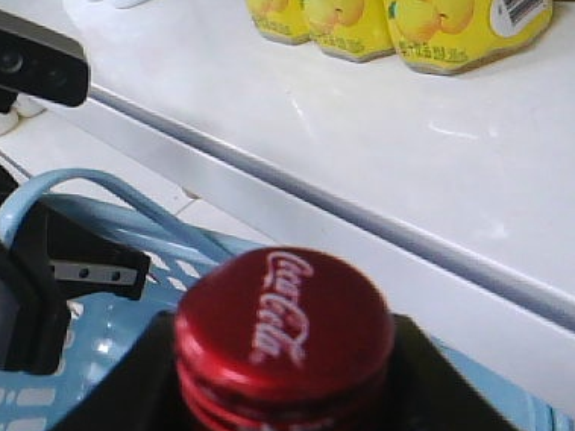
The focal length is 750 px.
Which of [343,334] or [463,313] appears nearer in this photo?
[343,334]

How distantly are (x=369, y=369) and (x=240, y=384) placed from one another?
1.5 cm

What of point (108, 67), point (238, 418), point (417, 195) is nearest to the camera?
point (238, 418)

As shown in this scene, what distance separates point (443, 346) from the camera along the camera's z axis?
274mm

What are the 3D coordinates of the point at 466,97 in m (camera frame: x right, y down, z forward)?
(0.076, -0.050, 0.317)

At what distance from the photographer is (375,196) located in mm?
299

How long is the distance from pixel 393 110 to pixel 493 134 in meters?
0.06

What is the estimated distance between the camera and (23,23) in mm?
316

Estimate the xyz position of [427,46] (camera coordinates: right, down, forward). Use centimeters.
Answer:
(6.2, -7.4, 33.0)

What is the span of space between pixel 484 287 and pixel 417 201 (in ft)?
0.16

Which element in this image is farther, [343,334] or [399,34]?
[399,34]

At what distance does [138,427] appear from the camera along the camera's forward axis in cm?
8.2

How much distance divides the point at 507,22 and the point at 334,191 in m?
0.10

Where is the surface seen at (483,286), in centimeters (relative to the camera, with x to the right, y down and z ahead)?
(6.5, 2.3, 25.1)

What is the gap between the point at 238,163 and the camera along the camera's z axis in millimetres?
363

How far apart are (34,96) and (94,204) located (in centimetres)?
5.3

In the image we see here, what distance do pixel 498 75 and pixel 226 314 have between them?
25.8 centimetres

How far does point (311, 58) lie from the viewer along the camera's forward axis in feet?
1.32

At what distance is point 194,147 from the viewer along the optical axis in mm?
394

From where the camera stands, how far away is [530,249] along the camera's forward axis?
24.6 cm

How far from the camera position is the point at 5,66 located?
0.30 meters

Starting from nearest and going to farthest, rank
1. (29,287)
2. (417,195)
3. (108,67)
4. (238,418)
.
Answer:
(238,418)
(29,287)
(417,195)
(108,67)
